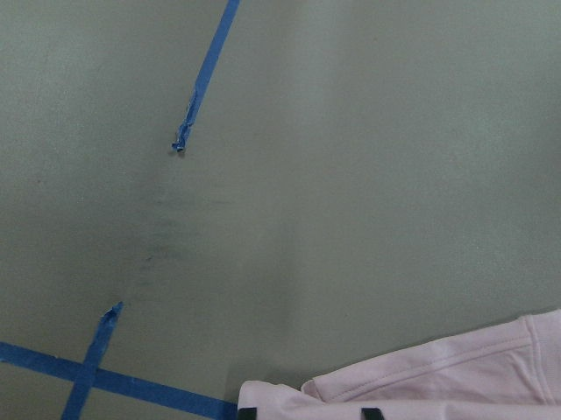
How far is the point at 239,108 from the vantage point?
300mm

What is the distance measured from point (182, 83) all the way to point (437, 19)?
21.6cm

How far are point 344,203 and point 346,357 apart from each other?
9.7 cm

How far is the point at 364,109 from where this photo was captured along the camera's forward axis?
30.2cm

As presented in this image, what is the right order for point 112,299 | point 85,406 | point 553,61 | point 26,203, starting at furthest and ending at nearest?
point 553,61 → point 26,203 → point 112,299 → point 85,406

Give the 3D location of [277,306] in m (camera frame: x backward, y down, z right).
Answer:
(-0.245, 0.057, -0.002)

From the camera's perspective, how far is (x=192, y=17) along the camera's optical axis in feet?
1.098

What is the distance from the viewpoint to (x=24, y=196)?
0.886 feet

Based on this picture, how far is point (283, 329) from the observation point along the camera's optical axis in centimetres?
24.0

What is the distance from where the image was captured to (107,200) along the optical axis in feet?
0.885

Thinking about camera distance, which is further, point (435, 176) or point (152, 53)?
point (152, 53)

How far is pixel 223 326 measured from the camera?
24.0 cm

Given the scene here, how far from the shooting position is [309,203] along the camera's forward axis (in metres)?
0.271

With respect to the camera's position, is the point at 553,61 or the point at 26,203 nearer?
the point at 26,203

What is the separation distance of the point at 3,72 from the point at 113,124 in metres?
0.103

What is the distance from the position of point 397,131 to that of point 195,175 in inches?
5.79

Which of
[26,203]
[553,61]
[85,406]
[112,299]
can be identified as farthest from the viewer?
[553,61]

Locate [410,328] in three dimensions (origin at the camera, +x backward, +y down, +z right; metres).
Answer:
(-0.242, 0.069, 0.077)

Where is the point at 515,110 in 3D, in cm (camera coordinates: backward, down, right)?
(-30.4, -7.6, 17.6)

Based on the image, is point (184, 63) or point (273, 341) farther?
point (184, 63)

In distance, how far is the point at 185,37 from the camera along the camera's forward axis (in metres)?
0.326

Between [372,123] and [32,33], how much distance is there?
0.279 m

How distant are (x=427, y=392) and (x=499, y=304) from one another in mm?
71
